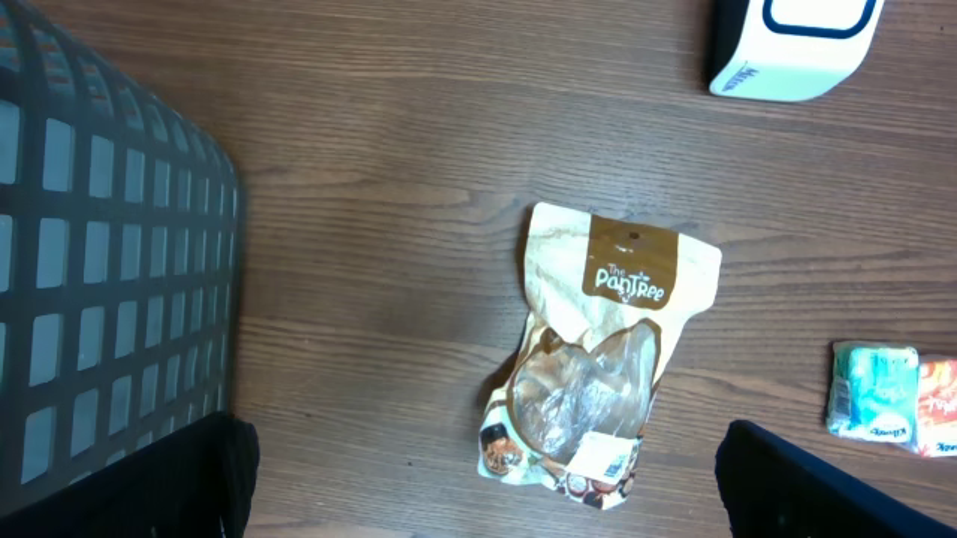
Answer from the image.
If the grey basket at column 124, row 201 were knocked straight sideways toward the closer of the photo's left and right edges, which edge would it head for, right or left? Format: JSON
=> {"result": "left"}
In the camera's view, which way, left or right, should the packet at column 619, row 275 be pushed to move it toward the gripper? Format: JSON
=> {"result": "left"}
